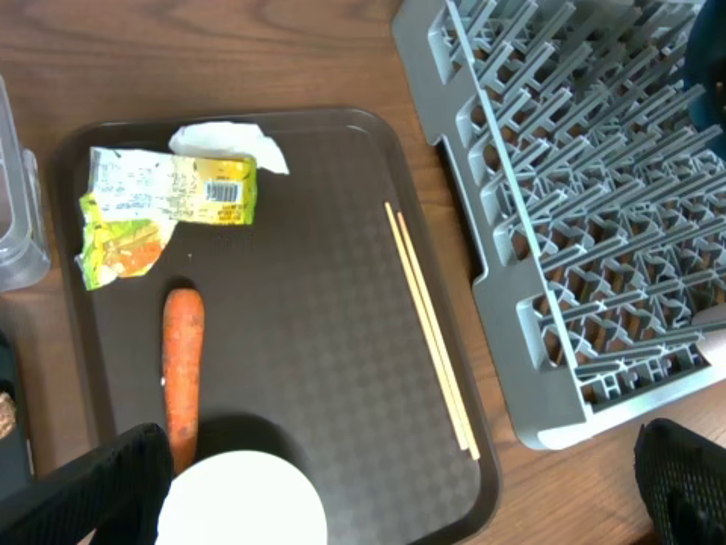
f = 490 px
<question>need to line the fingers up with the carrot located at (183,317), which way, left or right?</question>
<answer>Pretty sure it's left.</answer>
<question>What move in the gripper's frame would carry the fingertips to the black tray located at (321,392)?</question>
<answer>It's 2.7 in to the left, 7.9 in down and 10.0 in forward.</answer>
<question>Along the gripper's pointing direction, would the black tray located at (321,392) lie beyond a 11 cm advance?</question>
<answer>Yes</answer>
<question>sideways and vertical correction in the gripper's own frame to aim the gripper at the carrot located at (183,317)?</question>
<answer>Aligning the claw with the carrot located at (183,317) in the gripper's frame takes 6.5 in to the left and 4.7 in down.</answer>
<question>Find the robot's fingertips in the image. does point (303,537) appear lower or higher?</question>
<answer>In the image, point (303,537) appears lower than the robot's fingertips.</answer>
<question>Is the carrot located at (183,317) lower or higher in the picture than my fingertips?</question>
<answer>In the picture, the carrot located at (183,317) appears higher than the fingertips.</answer>
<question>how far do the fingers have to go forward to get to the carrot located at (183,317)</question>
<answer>Roughly 9.6 in ahead of the tips.</answer>
